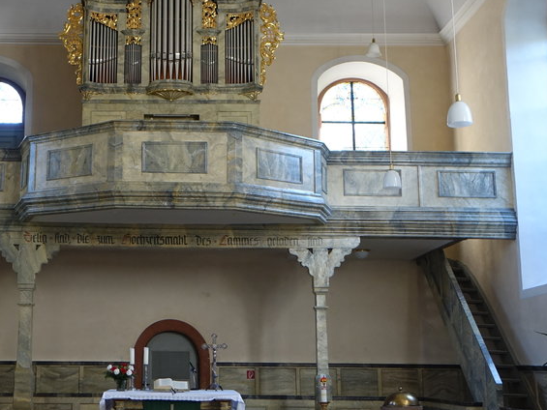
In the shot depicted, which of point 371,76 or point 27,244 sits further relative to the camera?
point 371,76

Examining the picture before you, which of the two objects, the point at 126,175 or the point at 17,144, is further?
the point at 17,144

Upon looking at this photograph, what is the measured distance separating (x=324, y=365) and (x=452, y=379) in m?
4.47

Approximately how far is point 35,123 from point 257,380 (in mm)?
6286

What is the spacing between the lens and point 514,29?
49.3ft

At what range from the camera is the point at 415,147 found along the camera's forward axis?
58.9 ft

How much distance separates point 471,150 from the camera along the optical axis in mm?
16634

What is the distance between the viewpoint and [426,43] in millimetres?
18269

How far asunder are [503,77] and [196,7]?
5023 mm

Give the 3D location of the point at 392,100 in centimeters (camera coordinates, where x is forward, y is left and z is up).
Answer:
(1849, -229, 205)

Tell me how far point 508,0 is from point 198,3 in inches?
192

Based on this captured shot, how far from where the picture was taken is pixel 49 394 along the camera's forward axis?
16152mm

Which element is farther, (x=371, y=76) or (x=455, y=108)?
(x=371, y=76)

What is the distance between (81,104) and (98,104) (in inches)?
66.5

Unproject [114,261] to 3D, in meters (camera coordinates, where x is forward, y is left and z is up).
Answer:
(16.99, 2.92, -1.05)

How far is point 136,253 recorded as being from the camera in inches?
671

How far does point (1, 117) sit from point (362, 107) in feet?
23.1

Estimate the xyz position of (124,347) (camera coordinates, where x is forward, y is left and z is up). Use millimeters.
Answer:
(16770, 2701, -2590)

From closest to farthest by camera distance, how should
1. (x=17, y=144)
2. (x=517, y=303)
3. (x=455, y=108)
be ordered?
(x=455, y=108)
(x=517, y=303)
(x=17, y=144)

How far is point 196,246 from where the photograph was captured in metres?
14.2

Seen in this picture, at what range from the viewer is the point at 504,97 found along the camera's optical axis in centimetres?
1514

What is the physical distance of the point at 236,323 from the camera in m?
17.0

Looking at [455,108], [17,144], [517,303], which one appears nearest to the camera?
[455,108]
